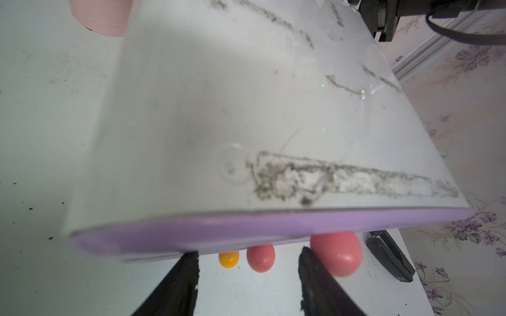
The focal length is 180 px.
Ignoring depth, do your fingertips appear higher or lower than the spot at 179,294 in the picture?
higher
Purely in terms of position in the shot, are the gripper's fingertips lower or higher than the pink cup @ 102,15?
lower
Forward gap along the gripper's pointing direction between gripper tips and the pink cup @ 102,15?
29.3 cm
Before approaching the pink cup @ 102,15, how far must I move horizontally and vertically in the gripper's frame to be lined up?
24.0 cm to the left; 14.8 cm up
